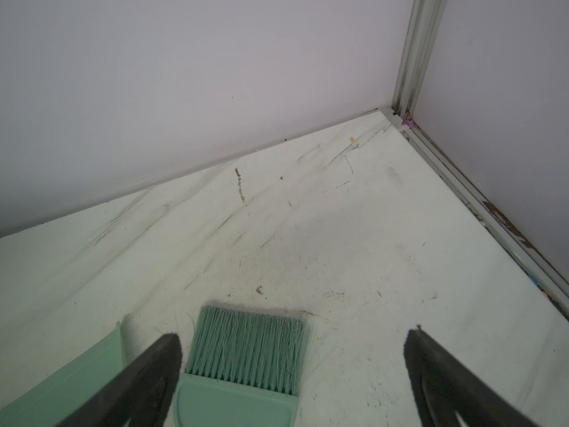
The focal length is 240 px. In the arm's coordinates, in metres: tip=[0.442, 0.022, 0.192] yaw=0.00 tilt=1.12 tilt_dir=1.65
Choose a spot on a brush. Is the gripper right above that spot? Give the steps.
Brush: at (238, 387)
Where the gripper would land: (317, 377)
Offset right in the image ~ -0.078 m
Offset up in the image ~ -0.007 m
Image right, in the arm's axes = (cos(yaw), sin(yaw)) = (cos(0.00), sin(0.00)) = (1.000, 0.000)
Image up, in the arm's axes = (-sin(yaw), cos(yaw)) = (0.000, 1.000)
Move = offset right * image right + offset up * image up = -0.078 * (1.000, 0.000) + (-0.007) * (0.000, 1.000) = (-0.078, -0.007) m
Goal = tip + move = (0.442, 0.022) + (-0.078, -0.007) = (0.364, 0.015) m
Distance to move = sqrt((-0.078)**2 + (-0.007)**2) = 0.078 m
Lined up (within 0.02 m)? 0.078 >= 0.02, so no
